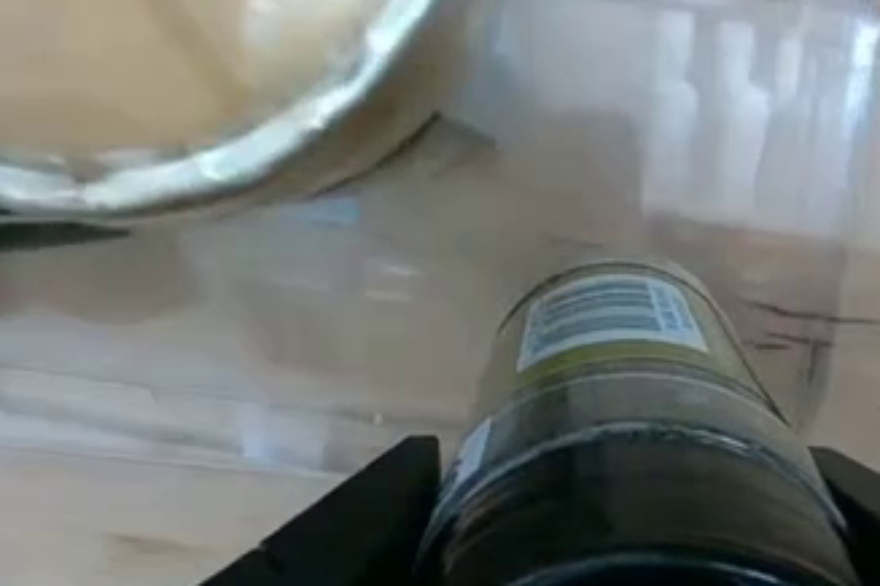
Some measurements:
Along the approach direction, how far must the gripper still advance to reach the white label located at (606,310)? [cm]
1.2 centimeters
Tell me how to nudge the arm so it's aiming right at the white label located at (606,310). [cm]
Left: 0.2 centimeters; up: 1.8 centimeters
